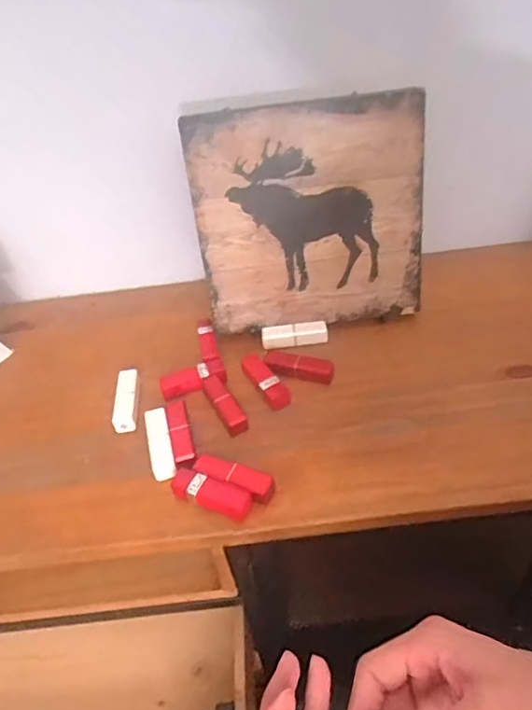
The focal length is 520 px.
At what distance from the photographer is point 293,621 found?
0.760 metres

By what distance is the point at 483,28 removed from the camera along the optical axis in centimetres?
57.8

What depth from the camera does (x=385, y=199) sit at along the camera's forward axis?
57.3 cm

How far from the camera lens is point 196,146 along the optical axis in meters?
0.539

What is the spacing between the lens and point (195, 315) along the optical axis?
0.699m

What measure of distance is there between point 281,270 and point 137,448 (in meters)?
0.258

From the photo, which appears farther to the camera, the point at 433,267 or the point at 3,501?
the point at 433,267

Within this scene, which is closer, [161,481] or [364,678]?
[364,678]

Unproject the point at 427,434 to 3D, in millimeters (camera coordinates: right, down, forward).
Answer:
(162, 79, 529)

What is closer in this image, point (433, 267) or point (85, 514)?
point (85, 514)

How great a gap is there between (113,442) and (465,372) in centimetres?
38.9

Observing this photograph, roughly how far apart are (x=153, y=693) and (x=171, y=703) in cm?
2.7

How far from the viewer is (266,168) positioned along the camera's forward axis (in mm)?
545

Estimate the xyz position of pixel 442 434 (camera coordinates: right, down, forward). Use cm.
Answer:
(17.7, 7.9, 52.8)

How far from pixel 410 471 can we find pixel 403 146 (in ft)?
1.110

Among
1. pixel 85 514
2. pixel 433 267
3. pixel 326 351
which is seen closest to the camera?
pixel 85 514

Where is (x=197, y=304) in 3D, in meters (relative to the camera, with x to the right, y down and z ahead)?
(-0.094, -0.070, 0.716)

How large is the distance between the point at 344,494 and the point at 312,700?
0.624ft

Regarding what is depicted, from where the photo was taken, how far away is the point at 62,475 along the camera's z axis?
1.723 ft

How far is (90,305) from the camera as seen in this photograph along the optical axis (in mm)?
774

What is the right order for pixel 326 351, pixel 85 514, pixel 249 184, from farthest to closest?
pixel 326 351, pixel 249 184, pixel 85 514

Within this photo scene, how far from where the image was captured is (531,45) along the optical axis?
23.73 inches

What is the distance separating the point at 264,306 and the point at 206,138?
20.2 cm
